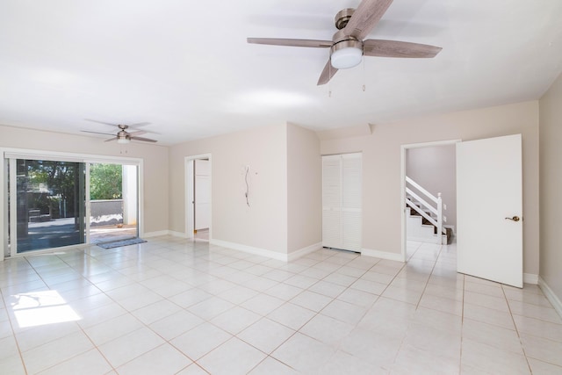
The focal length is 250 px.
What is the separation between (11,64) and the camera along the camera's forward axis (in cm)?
236

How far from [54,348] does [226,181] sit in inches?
147

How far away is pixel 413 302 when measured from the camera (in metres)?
2.89

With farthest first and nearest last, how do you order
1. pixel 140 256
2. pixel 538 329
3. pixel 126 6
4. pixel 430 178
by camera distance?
pixel 430 178 → pixel 140 256 → pixel 538 329 → pixel 126 6

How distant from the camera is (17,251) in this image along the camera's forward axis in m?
4.80

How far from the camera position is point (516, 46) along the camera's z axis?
2.10 meters

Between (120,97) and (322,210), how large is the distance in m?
4.08

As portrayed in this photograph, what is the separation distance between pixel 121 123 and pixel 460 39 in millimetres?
4958

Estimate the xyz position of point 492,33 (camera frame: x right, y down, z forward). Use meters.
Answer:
(1.63, -1.18, 1.93)

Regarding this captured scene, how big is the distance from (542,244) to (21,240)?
28.4 feet

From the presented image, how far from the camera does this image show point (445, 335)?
2270mm

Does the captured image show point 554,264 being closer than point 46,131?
Yes

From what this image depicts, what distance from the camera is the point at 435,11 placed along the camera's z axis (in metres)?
1.69

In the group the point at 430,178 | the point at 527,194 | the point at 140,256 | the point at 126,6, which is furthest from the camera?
the point at 430,178

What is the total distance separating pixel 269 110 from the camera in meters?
3.83

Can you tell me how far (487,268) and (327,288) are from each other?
2379mm

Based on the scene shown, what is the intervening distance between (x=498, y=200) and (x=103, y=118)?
622 centimetres

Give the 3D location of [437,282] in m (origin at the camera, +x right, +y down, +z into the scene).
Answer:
(2.20, 1.33, 3.51)

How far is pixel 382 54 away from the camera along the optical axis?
177cm

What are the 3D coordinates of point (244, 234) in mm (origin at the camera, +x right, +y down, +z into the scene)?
(-748, 955, 5133)

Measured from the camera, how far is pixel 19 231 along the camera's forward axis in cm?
484

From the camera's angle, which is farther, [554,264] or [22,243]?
[22,243]

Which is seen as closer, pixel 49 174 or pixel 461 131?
pixel 461 131
